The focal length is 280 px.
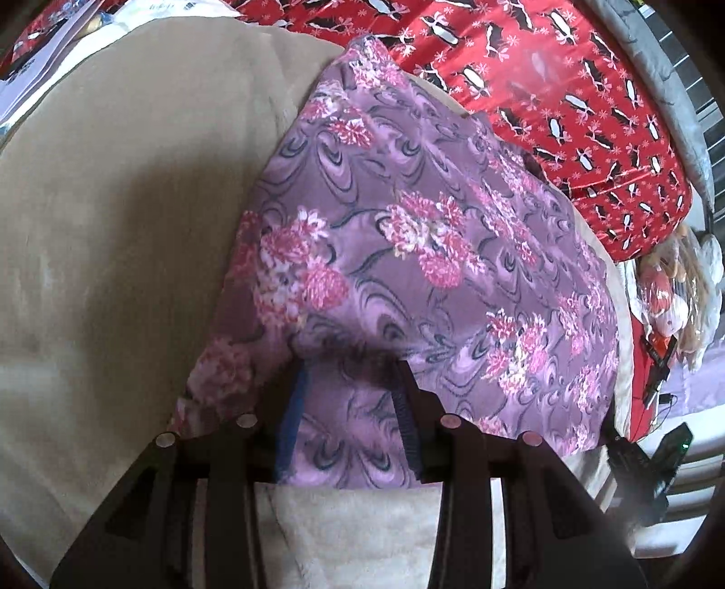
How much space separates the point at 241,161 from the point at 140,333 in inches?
4.21

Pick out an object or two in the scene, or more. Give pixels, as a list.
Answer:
- bagged toy [670,289]
- beige fleece blanket [113,227]

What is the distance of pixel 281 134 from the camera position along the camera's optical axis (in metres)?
0.147

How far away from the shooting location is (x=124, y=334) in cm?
9.9

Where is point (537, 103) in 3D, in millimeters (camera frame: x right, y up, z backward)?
(262, 271, -255)

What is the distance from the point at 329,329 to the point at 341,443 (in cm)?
5.1

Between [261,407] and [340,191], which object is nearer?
[261,407]

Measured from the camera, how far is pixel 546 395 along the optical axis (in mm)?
166

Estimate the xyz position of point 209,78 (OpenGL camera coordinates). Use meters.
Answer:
(-0.110, 0.168, -0.144)

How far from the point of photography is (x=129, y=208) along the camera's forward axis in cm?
11.1

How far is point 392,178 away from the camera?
0.491ft

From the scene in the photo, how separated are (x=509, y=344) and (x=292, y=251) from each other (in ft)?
0.444

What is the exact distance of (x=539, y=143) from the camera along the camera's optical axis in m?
0.313

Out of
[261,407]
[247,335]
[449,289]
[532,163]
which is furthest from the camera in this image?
[532,163]

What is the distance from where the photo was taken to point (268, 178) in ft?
0.418

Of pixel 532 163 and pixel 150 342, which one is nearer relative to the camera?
pixel 150 342

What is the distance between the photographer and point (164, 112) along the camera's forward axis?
12.8cm

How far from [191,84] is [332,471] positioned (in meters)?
0.267
